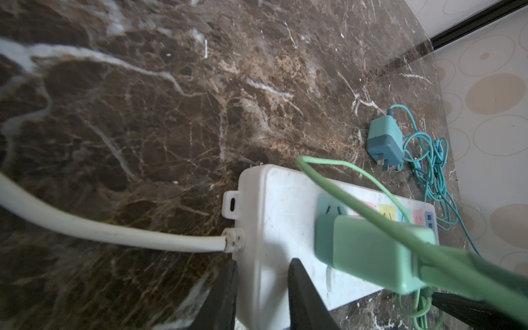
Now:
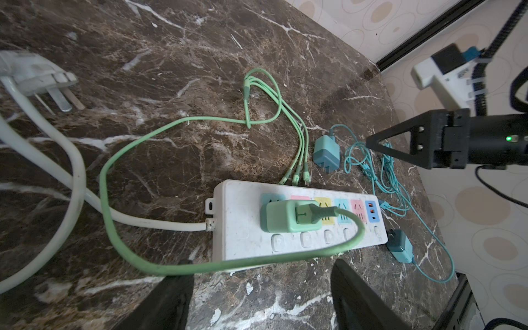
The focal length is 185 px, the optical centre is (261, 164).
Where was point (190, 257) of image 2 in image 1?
[191, 293]
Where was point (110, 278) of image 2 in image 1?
out of view
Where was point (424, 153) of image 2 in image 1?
moved
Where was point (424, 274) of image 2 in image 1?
hidden
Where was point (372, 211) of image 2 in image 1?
[430, 226]
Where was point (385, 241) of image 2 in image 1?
hidden
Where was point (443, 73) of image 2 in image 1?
out of view
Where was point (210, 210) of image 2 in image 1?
[232, 212]
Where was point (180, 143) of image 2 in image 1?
[189, 88]
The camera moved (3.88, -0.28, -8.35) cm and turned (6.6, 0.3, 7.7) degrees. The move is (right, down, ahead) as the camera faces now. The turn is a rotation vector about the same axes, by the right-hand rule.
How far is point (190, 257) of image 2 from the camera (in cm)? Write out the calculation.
In image 1: (191, 293)
Lens distortion: small, but non-square pixels can throw off triangulation
Estimated depth ≈ 17.2 cm
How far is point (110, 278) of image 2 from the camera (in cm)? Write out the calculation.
In image 1: out of view, so can't triangulate
Estimated depth ≈ 13.9 cm
